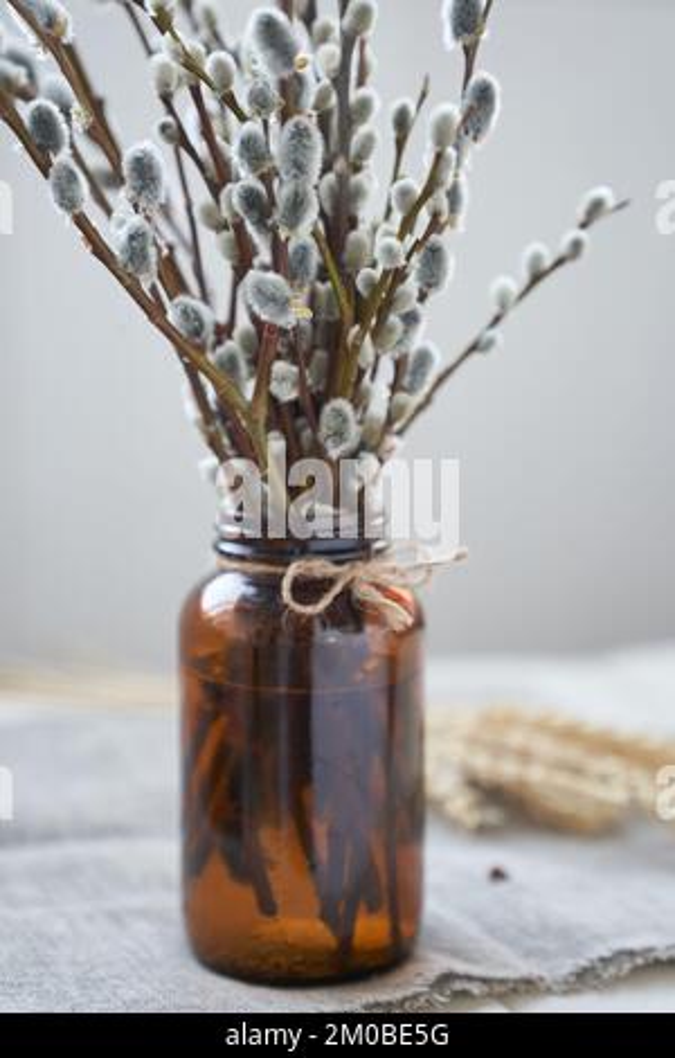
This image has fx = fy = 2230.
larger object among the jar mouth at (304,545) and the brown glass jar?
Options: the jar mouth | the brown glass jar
the brown glass jar
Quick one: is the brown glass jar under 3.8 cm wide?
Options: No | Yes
No
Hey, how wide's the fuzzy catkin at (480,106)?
0.9 cm
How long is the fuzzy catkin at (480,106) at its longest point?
1.9 cm
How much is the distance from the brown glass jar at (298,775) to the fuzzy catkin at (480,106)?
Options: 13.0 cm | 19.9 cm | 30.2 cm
19.9 cm
